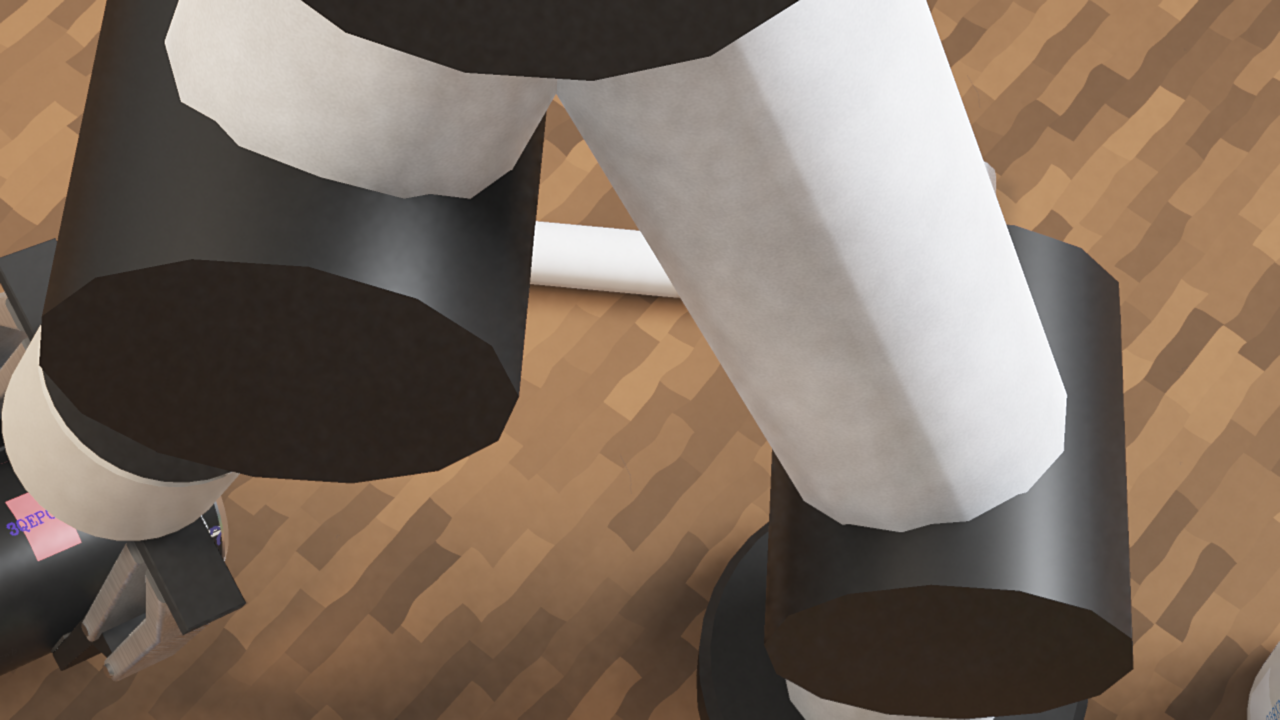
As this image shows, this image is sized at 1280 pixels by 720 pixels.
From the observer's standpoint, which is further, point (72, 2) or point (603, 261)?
point (72, 2)

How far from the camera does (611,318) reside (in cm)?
95.7

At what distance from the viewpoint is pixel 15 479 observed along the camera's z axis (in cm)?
80.3

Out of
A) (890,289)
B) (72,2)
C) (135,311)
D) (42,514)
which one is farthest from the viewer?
(72,2)

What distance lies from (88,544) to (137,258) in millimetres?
327

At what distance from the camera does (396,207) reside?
1.644 feet

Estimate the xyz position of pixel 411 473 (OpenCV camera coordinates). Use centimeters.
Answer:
(-5.4, 2.7, 57.0)

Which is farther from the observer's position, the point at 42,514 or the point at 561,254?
the point at 561,254

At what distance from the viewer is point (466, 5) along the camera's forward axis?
427 mm

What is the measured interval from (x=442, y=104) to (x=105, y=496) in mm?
239

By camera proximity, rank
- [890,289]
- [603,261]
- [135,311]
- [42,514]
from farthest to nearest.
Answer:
[603,261]
[42,514]
[890,289]
[135,311]

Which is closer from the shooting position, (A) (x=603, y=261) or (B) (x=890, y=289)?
(B) (x=890, y=289)

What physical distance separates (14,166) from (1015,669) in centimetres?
49.7

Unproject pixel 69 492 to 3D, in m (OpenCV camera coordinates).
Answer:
(-0.161, 0.037, 0.675)

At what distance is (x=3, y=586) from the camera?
78.2 cm

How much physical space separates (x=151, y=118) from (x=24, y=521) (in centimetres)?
31.6

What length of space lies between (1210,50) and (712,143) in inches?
22.92

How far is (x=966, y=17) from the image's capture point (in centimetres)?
102.8

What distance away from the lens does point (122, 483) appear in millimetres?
658

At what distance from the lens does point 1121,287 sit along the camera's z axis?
96.7 cm

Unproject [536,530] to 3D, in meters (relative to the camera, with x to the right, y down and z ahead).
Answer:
(-0.039, 0.065, 0.914)

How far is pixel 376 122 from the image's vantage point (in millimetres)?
480

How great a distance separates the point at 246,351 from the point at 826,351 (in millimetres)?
139
